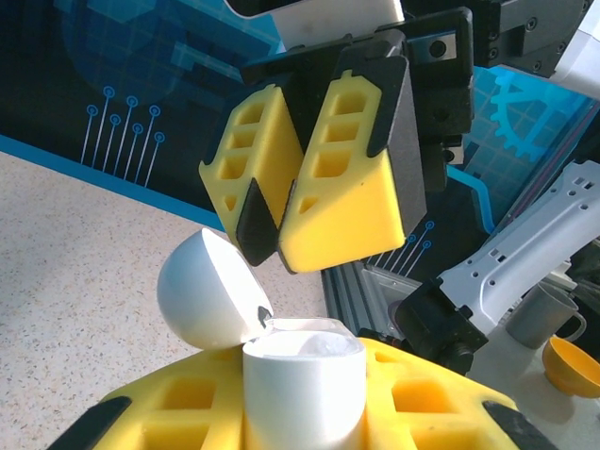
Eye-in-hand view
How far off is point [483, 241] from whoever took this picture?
around 73.4 centimeters
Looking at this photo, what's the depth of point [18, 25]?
around 53.1 centimeters
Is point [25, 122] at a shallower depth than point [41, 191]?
no
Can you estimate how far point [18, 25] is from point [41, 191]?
around 25.0 centimeters
